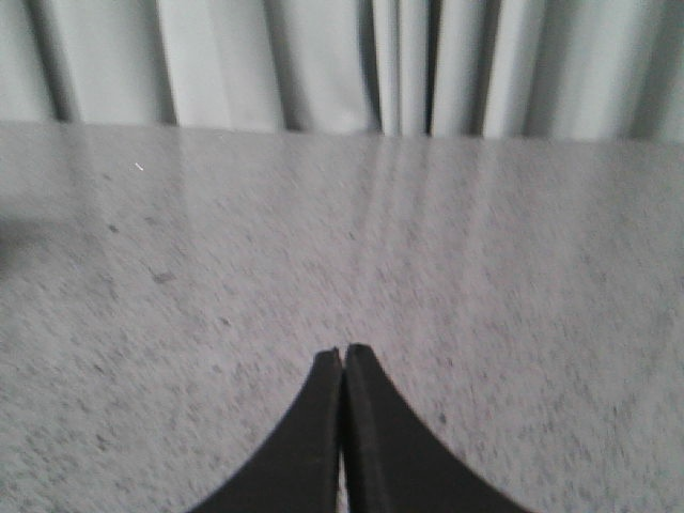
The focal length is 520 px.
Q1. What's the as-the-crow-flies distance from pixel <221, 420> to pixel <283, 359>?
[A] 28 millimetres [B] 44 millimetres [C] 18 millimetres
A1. B

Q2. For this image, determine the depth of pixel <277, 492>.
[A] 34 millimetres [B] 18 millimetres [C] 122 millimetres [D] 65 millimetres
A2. D

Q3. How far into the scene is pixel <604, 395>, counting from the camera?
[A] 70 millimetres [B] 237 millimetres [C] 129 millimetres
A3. B

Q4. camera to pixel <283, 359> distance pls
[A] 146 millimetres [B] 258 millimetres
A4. B

